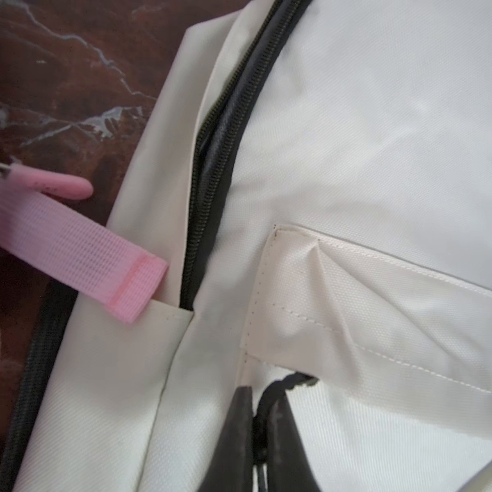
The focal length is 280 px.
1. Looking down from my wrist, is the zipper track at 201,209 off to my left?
Yes
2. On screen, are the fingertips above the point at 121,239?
No
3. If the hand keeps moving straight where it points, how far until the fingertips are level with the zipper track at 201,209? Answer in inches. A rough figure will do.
2in
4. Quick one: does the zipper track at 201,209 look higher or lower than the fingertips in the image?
Higher
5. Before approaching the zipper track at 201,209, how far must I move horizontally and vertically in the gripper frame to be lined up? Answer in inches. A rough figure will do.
Left: 1in, up: 2in
